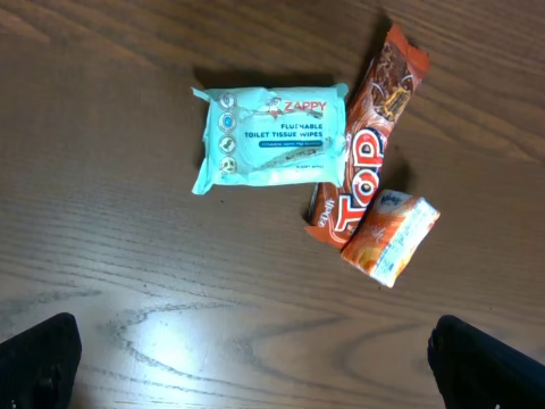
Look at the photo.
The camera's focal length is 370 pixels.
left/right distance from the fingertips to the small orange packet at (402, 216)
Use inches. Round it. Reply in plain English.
The lateral shift required before the jaws line up with the small orange packet at (402, 216) is 5 in to the right.
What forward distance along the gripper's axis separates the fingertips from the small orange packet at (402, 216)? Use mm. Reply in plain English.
Counting only the direction the gripper points, the small orange packet at (402, 216) is ahead of the jaw tips by 182 mm.
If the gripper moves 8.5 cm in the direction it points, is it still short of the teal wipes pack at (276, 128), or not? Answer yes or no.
yes
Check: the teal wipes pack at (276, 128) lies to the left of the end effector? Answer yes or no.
no
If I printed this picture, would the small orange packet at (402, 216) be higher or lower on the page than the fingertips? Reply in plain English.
In the picture, the small orange packet at (402, 216) appears higher than the fingertips.
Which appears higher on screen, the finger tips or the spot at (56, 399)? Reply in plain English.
In the shot, the finger tips appear higher than the spot at (56, 399).
